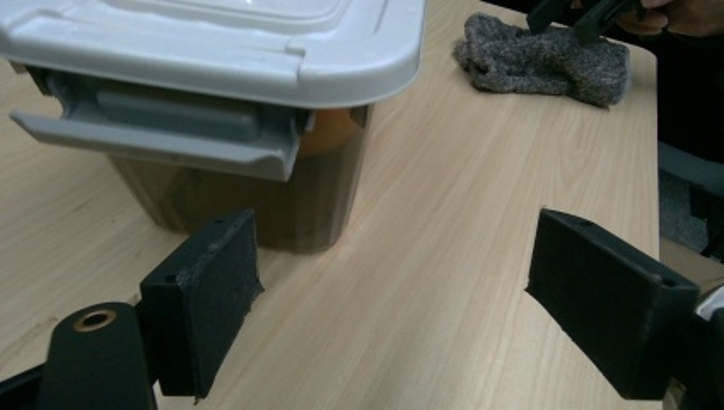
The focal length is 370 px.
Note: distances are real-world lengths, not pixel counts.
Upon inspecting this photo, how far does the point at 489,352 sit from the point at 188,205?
0.180 metres

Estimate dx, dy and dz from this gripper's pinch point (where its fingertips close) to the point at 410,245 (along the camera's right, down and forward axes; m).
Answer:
(0.022, 0.018, 0.128)

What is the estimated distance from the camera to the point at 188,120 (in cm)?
13.3

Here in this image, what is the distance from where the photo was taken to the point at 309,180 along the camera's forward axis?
172 mm

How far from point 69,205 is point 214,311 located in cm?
22.5

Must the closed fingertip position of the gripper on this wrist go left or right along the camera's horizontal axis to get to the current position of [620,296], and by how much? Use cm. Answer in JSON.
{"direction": "right", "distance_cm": 4.0}

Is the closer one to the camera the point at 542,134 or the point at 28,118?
the point at 28,118

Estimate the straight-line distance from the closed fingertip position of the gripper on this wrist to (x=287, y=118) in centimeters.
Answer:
5.5

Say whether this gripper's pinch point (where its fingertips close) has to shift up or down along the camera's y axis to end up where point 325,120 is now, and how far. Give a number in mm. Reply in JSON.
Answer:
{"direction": "up", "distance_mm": 40}

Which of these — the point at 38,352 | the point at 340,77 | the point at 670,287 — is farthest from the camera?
the point at 38,352

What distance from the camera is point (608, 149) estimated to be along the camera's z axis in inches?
13.16

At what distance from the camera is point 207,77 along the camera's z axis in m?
0.117

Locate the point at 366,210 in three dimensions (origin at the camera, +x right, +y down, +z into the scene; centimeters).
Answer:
(0.3, 0.4, 25.7)

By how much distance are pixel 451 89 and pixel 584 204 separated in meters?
0.171

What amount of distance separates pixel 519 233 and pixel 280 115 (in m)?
0.194

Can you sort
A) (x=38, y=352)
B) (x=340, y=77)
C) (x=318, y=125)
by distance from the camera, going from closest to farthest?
(x=340, y=77) → (x=318, y=125) → (x=38, y=352)

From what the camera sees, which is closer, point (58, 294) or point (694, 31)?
point (58, 294)

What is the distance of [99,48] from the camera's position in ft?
0.382

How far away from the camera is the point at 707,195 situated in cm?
132.3

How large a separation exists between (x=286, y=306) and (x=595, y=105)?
1.225 feet

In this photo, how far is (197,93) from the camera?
0.130m

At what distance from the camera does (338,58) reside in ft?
0.389

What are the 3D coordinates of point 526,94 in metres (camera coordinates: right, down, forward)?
(0.172, -0.115, 0.385)

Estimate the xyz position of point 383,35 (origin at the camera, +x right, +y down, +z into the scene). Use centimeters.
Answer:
(0.8, -6.2, 13.4)

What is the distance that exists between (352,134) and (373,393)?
0.407ft

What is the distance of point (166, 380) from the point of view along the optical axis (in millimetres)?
68

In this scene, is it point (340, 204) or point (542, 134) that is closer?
point (340, 204)
